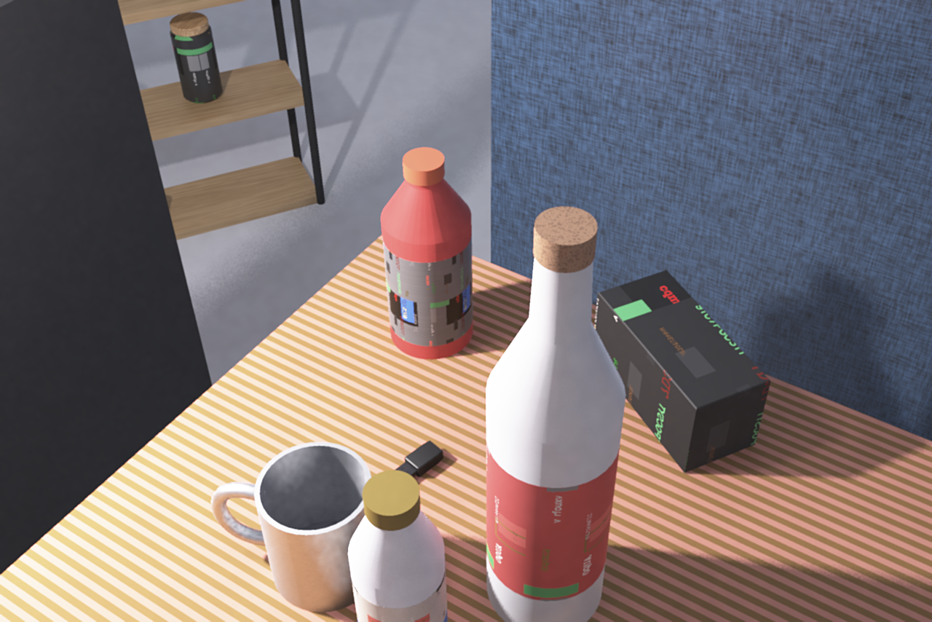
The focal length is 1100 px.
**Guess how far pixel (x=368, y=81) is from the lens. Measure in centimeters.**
255.1 cm

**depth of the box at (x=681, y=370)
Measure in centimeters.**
77.3 cm

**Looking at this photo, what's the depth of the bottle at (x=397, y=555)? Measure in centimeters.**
58.1 cm

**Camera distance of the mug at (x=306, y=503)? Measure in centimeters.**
74.3 cm

